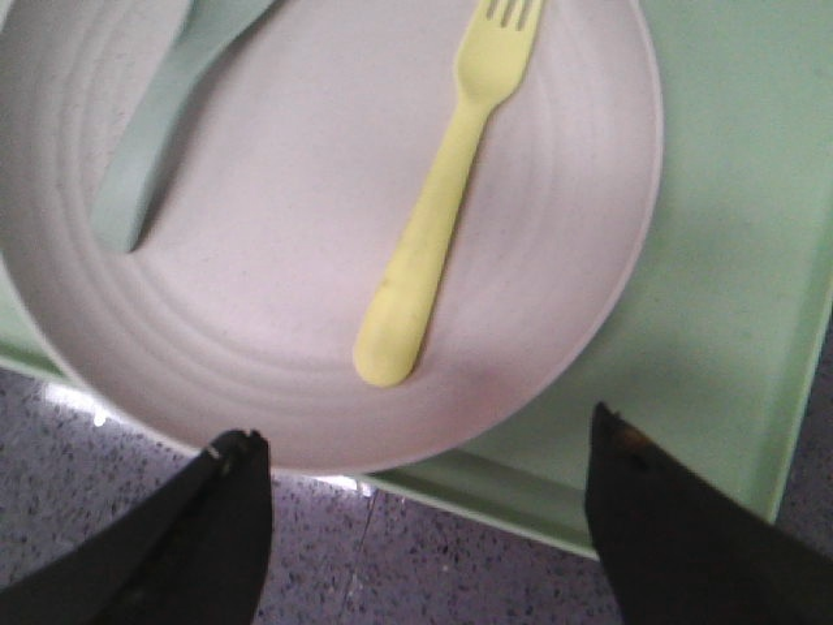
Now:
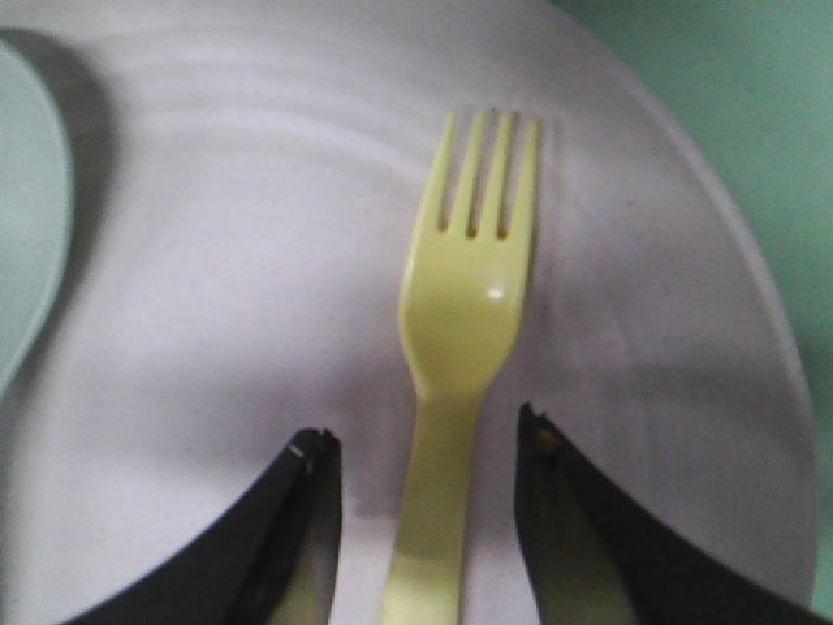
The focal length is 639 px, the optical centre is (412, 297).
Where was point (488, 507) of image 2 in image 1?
[471, 186]
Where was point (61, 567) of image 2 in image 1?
[213, 165]
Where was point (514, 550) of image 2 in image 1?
[481, 216]
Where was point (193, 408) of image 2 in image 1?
[315, 91]
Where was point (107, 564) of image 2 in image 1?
[241, 169]
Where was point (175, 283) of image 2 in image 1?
[324, 20]
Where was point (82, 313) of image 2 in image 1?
[268, 25]
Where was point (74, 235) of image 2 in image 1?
out of view
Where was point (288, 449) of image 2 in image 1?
on the gripper
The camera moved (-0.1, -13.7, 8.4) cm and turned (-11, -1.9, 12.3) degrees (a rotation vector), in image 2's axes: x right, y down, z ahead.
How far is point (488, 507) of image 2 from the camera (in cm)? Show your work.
Match in image 1: (471, 186)
Lens distortion: small
Corrected for the turn = (471, 186) rotated by (11, 1.9, -12.3) degrees = (456, 41)
Shift in y = 41 - 507 = -466 px
Pixels from centre = 41 - 297 = -256 px
Depth = (focal length × move down - pixels from centre × move ahead) / shift = (639 × (-13.7) - (-256) × 8.4) / (-466) = (-8754.3 - (-2150.4)) / (-466) = -6603.9 / (-466) = 14.2 cm
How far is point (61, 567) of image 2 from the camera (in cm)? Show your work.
Match in image 1: (213, 165)
Lens distortion: small
Corrected for the turn = (213, 165) rotated by (11, 1.9, -12.3) degrees = (188, 80)
Shift in y = 80 - 567 = -487 px
Pixels from centre = 80 - 297 = -217 px
Depth = (focal length × move down - pixels from centre × move ahead) / shift = (639 × (-13.7) - (-217) × 8.4) / (-487) = (-8754.3 - (-1822.8)) / (-487) = -6931.5 / (-487) = 14.2 cm
